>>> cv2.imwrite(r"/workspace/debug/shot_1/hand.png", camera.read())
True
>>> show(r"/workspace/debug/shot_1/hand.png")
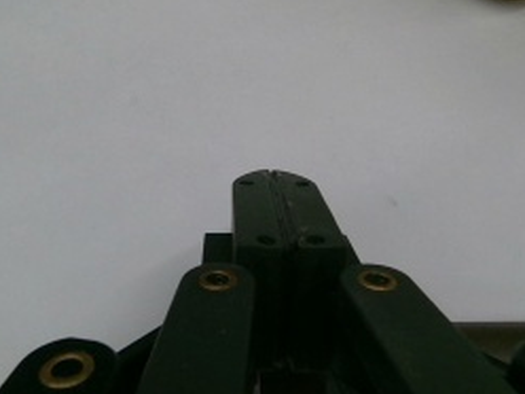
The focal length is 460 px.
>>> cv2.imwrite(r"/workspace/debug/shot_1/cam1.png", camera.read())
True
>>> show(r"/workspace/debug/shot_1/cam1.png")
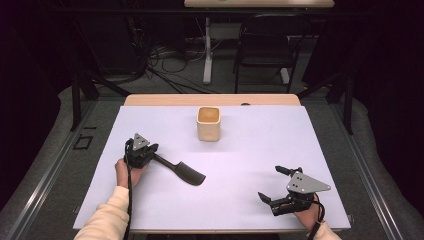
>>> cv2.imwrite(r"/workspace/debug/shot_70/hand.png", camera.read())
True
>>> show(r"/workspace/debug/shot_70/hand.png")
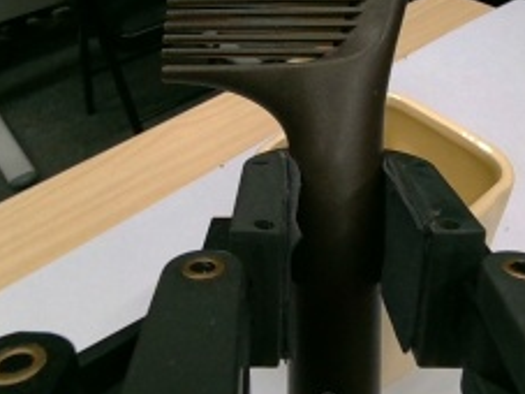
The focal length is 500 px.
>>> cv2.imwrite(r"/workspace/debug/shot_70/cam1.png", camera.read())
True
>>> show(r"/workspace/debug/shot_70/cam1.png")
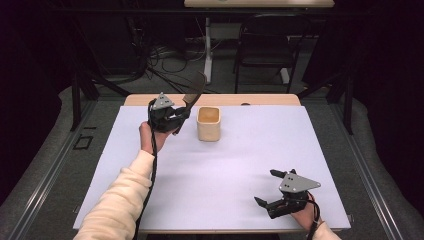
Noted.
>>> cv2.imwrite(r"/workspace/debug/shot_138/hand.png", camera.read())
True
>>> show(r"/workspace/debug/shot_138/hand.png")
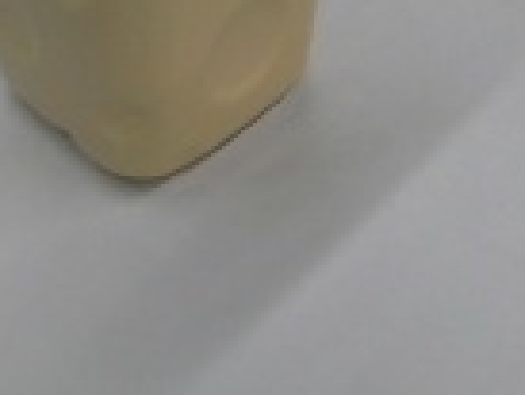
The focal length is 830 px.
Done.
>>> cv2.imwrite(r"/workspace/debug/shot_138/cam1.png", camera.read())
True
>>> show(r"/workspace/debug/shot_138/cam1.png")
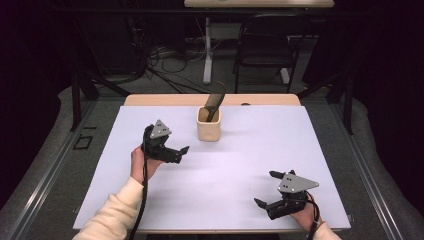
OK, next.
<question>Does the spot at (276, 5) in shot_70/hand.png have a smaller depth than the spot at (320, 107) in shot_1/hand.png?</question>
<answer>yes</answer>
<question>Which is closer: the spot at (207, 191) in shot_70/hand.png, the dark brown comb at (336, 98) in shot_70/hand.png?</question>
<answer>the dark brown comb at (336, 98) in shot_70/hand.png</answer>
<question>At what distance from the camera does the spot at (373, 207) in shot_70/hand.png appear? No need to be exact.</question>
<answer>99mm</answer>
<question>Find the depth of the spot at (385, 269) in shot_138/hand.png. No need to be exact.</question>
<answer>238mm</answer>
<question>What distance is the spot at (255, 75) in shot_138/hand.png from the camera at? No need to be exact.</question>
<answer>242mm</answer>
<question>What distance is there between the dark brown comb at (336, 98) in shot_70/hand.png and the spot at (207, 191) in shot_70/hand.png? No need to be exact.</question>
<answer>255mm</answer>
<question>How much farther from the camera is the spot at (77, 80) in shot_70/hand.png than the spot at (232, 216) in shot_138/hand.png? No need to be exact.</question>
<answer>1397mm</answer>
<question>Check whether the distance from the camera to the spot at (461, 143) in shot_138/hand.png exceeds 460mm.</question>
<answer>no</answer>
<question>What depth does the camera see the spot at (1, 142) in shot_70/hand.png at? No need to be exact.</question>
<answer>1382mm</answer>
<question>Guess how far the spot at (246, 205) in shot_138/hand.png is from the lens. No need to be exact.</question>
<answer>248mm</answer>
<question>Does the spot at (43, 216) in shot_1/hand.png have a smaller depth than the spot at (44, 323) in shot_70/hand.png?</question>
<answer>yes</answer>
